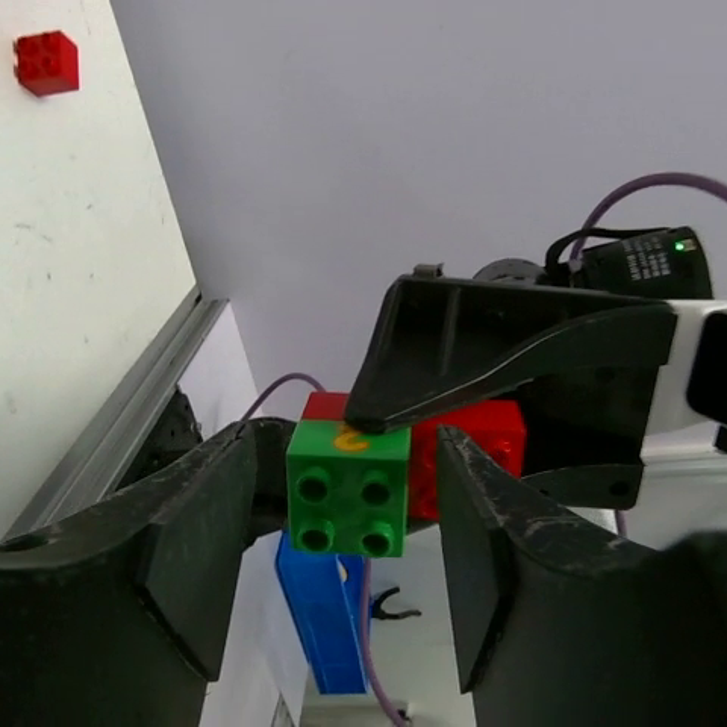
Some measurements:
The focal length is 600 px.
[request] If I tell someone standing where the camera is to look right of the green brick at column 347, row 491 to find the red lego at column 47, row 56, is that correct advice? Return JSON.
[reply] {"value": "no"}
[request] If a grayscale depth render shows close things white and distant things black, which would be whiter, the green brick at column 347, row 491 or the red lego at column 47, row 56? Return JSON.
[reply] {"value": "the green brick"}
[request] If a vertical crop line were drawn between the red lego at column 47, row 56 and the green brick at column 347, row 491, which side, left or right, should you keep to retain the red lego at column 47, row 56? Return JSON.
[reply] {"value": "left"}
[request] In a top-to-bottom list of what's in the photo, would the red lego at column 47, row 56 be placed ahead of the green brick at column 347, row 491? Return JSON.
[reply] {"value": "yes"}
